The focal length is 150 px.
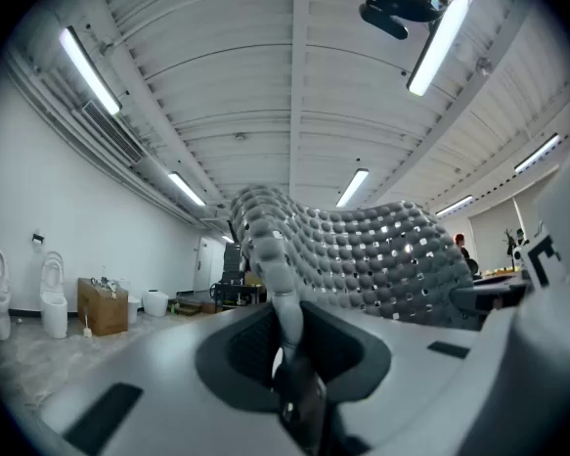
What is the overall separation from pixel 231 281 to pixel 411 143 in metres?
4.545

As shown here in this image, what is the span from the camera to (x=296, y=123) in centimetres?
148.5

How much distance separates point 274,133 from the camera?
1769 mm

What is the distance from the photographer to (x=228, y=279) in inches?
137.84

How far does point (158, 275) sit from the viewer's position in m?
2.771

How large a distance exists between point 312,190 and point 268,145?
1.412m

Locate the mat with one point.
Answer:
[372, 258]

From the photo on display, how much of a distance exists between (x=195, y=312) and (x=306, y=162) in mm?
4080

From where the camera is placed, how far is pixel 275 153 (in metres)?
2.106

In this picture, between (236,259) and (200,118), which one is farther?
(236,259)

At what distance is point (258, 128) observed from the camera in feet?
5.563

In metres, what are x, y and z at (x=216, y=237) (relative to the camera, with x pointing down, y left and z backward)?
(0.255, 1.903, -3.922)

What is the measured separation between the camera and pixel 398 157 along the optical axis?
1890 mm

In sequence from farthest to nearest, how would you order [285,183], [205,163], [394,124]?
[285,183]
[205,163]
[394,124]

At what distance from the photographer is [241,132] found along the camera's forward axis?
5.728ft

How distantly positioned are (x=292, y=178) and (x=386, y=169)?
1713 millimetres

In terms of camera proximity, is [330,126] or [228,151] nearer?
[330,126]

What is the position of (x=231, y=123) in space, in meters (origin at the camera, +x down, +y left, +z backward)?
(-1.321, 0.696, -1.608)
